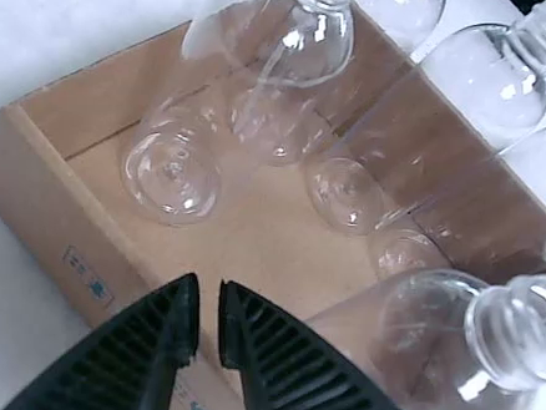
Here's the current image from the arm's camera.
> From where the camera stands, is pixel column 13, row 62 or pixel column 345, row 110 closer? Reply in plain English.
Comparing pixel column 13, row 62 with pixel column 345, row 110, the nearer to the camera is pixel column 13, row 62.
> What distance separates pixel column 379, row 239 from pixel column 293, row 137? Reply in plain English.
The straight-line distance between pixel column 379, row 239 and pixel column 293, row 137 is 5.9cm.
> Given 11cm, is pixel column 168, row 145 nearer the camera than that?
no
